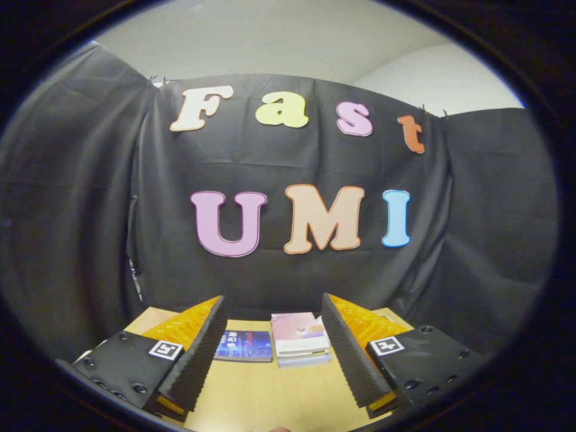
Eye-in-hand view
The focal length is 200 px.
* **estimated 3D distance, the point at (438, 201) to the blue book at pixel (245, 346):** 1.217 metres
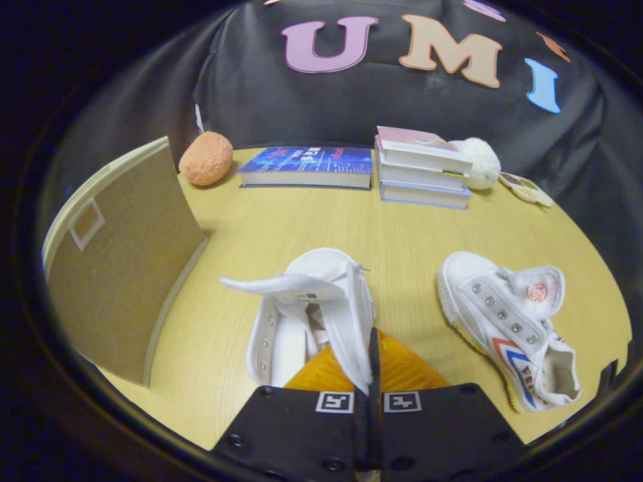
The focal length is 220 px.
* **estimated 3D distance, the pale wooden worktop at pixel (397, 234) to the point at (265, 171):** 0.273 metres
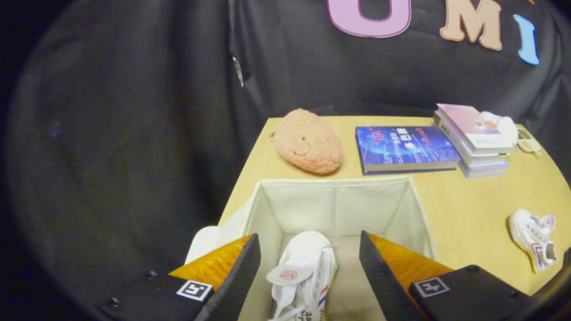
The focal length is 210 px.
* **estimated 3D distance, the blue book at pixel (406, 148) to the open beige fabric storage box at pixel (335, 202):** 0.299 metres
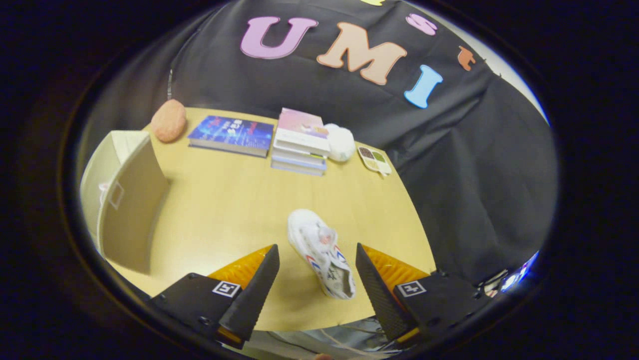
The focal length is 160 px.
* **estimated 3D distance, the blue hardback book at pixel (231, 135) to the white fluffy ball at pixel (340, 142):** 0.345 metres
